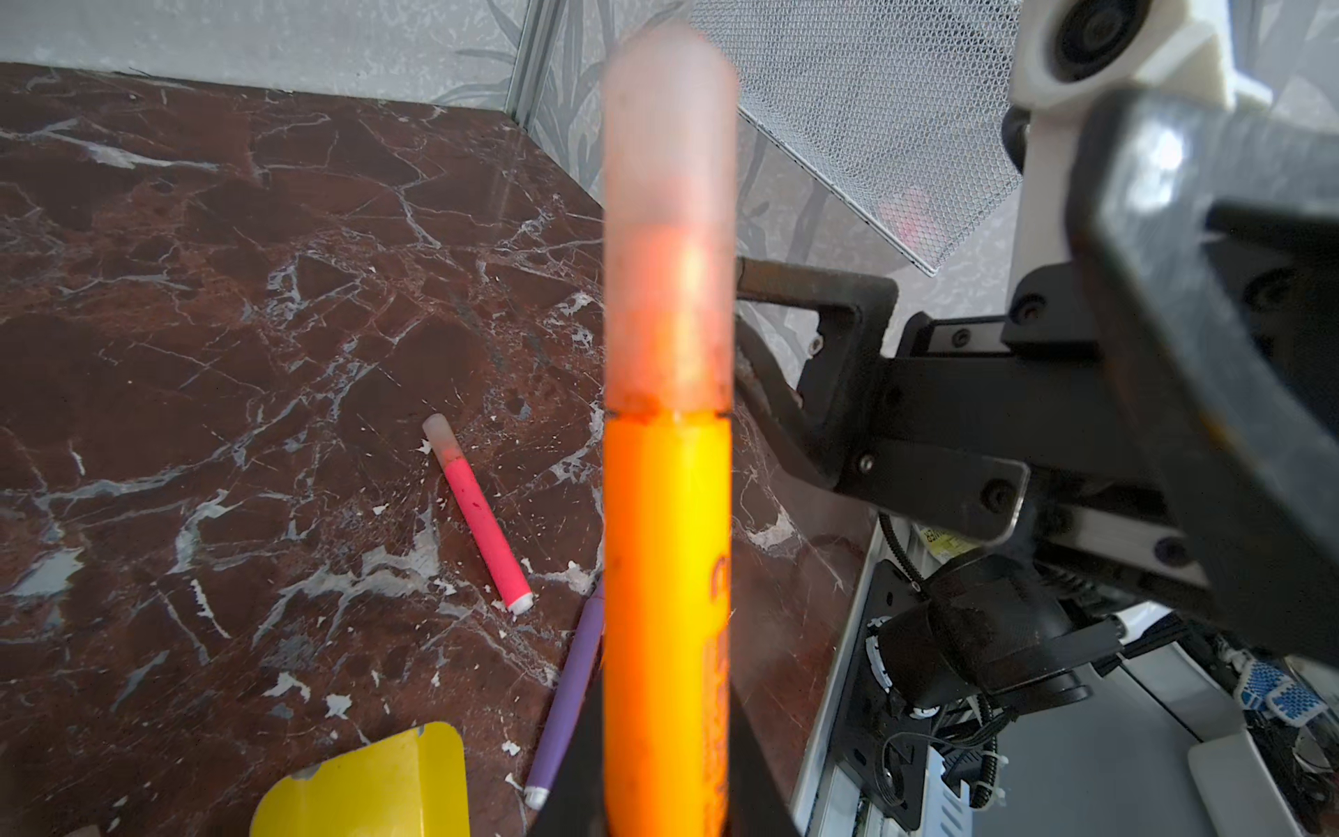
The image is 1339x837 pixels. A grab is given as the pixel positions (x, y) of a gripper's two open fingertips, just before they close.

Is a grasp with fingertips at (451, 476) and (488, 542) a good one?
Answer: No

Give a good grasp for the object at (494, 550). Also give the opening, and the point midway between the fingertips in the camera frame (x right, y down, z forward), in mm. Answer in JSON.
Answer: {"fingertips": [[443, 523], [498, 503]], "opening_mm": 35, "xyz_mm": [-123, 57, 295]}

